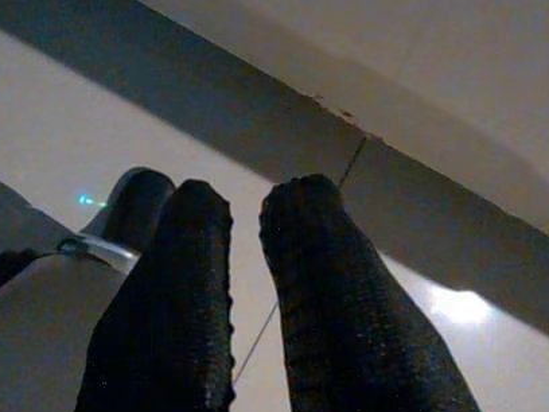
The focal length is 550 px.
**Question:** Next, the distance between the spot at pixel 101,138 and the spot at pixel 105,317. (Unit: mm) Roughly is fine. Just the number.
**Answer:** 550

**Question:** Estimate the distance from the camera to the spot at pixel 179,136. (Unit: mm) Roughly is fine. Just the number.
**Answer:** 598

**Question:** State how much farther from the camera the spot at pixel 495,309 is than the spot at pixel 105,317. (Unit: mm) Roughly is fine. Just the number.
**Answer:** 618

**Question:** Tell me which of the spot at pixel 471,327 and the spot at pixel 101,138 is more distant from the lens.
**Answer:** spot at pixel 471,327

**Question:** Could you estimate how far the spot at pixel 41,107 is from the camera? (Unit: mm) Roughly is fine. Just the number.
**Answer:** 568

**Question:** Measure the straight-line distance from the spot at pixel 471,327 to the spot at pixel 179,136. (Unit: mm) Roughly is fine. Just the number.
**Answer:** 416

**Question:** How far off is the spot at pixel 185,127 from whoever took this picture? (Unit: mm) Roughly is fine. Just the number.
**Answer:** 600

